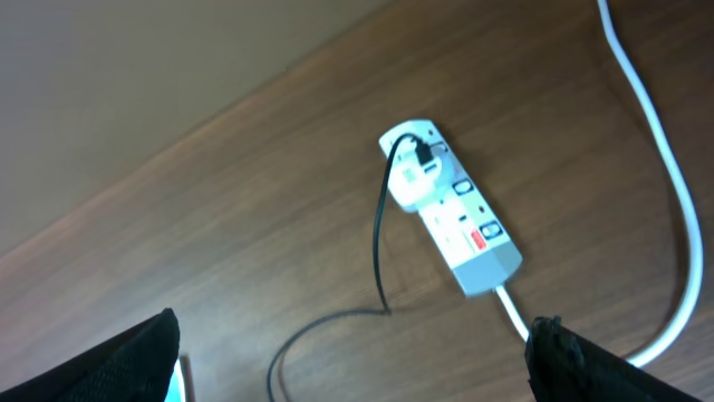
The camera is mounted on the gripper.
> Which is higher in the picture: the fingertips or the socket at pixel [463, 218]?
the socket at pixel [463, 218]
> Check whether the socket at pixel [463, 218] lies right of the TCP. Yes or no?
yes
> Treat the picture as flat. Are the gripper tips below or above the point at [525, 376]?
above
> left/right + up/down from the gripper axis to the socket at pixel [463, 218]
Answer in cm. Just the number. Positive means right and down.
11.1, 10.0
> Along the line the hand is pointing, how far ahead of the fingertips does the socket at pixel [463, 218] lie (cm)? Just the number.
25.9
